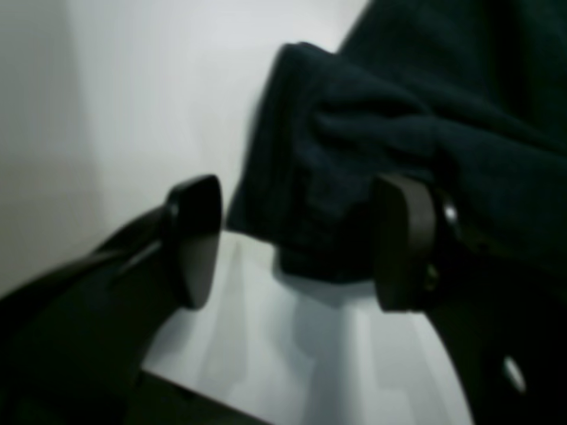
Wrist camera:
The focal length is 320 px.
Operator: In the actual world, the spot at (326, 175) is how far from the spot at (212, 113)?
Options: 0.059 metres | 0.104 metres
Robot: 0.059 metres
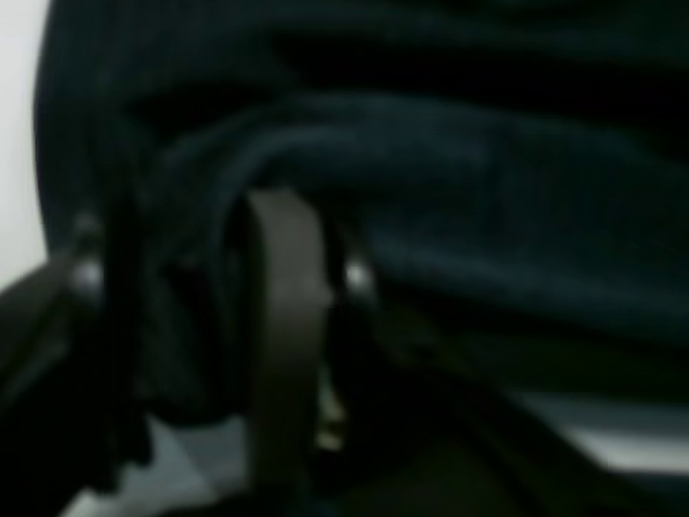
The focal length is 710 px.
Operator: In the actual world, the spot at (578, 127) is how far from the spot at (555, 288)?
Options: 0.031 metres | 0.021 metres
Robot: 0.031 metres
